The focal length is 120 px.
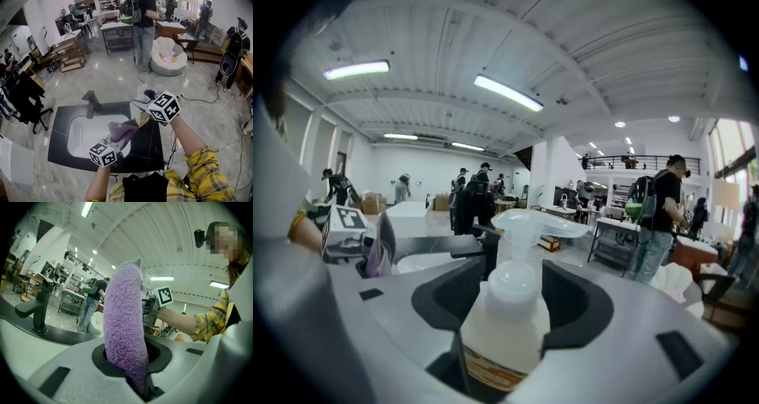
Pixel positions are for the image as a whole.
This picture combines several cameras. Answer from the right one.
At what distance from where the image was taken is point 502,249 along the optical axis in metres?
2.213

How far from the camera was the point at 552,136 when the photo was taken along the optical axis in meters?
2.902

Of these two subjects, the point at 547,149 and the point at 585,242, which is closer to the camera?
the point at 585,242

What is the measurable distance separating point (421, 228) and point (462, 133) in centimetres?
361.6

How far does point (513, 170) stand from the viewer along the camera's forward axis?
5.750 m

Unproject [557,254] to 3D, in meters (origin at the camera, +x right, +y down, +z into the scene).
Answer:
(0.913, 0.956, 2.045)

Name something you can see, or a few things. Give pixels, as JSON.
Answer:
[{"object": "bottle", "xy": [504, 320]}]

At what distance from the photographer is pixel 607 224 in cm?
159.1

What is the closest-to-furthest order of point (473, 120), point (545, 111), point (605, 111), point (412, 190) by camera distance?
point (605, 111) → point (545, 111) → point (473, 120) → point (412, 190)

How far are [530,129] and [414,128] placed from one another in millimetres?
3715

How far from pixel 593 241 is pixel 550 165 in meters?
2.134

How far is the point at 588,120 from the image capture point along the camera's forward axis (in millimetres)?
2008

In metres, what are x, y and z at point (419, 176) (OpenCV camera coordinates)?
(-3.797, -1.123, 4.319)

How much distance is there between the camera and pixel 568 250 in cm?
219.6

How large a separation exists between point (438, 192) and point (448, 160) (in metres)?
1.462

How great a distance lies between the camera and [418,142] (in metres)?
3.805

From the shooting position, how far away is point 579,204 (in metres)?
3.296
